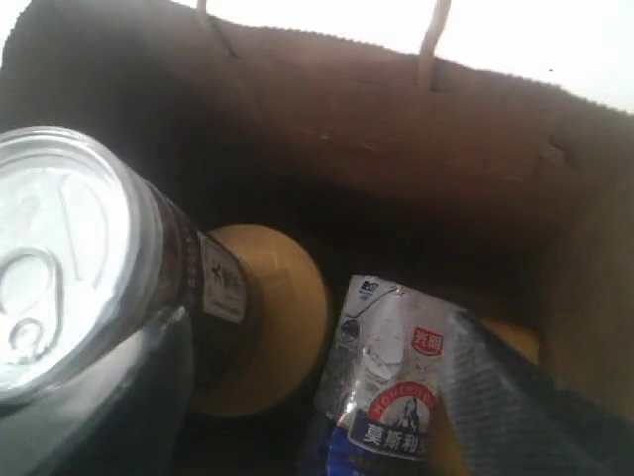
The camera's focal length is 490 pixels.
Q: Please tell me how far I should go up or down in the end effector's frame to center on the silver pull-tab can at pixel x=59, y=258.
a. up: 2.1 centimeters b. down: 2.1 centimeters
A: a
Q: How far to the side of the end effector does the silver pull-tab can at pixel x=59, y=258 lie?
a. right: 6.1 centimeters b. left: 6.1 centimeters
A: b
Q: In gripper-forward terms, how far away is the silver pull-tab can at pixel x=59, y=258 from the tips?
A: 0.7 centimeters
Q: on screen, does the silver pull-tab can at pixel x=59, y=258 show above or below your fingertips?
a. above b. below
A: a
